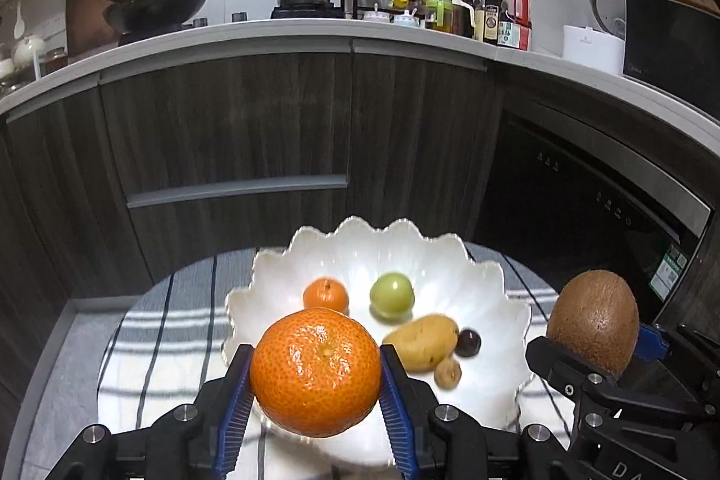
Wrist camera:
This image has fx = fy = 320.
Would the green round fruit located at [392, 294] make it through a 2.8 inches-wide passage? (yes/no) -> Yes.
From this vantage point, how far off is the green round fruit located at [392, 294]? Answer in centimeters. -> 31.7 centimeters.
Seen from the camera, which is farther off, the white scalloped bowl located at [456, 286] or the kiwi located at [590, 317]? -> The white scalloped bowl.
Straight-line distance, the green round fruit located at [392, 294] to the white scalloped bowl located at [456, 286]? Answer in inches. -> 3.4 inches.
